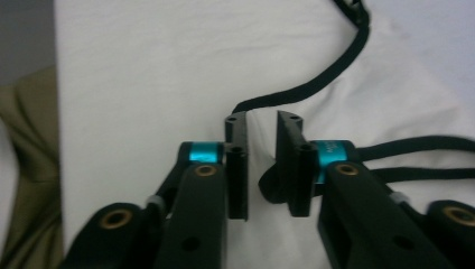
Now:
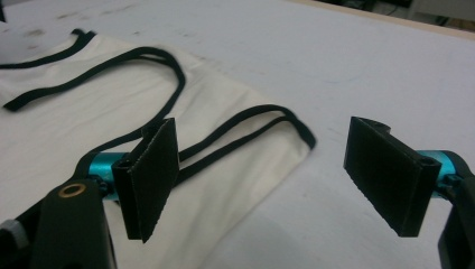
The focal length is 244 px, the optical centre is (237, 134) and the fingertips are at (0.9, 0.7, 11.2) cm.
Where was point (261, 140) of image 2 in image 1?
[449, 185]
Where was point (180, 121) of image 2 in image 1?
[349, 102]
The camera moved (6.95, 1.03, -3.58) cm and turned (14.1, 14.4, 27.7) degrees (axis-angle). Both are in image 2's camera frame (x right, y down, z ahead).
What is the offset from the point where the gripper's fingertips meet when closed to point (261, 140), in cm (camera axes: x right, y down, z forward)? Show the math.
Match in image 1: (449, 185)
Lens distortion: small
Without the rotation = (449, 185) rotated by (-14.1, -14.4, -27.7) degrees = (377, 155)
Shift in x = 377 - 261 = 116 px
Pixels from centre = 377 - 237 = 140 px
Depth = (focal length * move right - pixels from centre * move ahead) / shift = (244 * 6.95 - 140 * (-3.58)) / 116 = (1695.8 - (-501.2)) / 116 = 2197 / 116 = 18.9 cm
Right of the camera = (x - centre x) * depth / focal length = (261 - 237) * 18.9 / 244 = 1.9 cm
Down from the camera = (y - centre y) * depth / focal length = (140 - 134) * 18.9 / 244 = 0.5 cm
From the fingertips = (right, down, depth) - fingertips = (1.9, 0.5, 18.9) - (0.9, 0.7, 11.2) = (1.0, -0.2, 7.7) cm
Between the fingers? no
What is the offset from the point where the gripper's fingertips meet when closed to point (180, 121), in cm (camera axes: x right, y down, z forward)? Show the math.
Match in image 1: (349, 102)
Lens distortion: small
Without the rotation = (349, 102) rotated by (-14.1, -14.4, -27.7) degrees = (270, 130)
Shift in x = 270 - 180 = 90 px
Pixels from centre = 270 - 237 = 33 px
Depth = (focal length * move right - pixels from centre * move ahead) / shift = (244 * 6.95 - 33 * (-3.58)) / 90 = (1695.8 - (-118.14)) / 90 = 1813.94 / 90 = 20.2 cm
Right of the camera = (x - centre x) * depth / focal length = (180 - 237) * 20.2 / 244 = -4.7 cm
Down from the camera = (y - centre y) * depth / focal length = (121 - 134) * 20.2 / 244 = -1.1 cm
From the fingertips = (right, down, depth) - fingertips = (-4.7, -1.1, 20.2) - (0.9, 0.7, 11.2) = (-5.6, -1.8, 9.0) cm
Between the fingers? no
